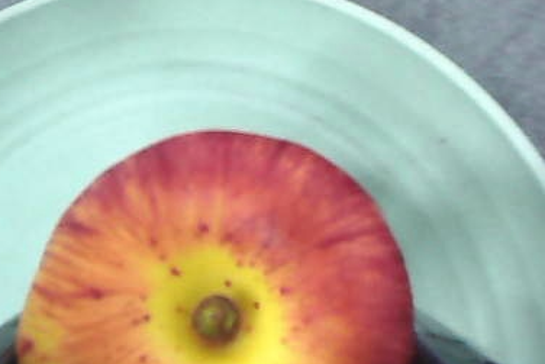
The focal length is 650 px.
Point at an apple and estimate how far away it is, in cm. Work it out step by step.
Location: (216, 335)
Edge pixels: (16, 349), (413, 308)
Size in the image = √((413 − 16)² + (349 − 308)²) = 399 px
Real size ≈ 6.2 cm
Distance = focal length × real size ÷ size in the image = 650 × 6.2 ÷ 399 = 10.1 cm
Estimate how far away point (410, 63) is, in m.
0.16
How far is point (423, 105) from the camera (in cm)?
16.6
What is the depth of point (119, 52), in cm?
19.1
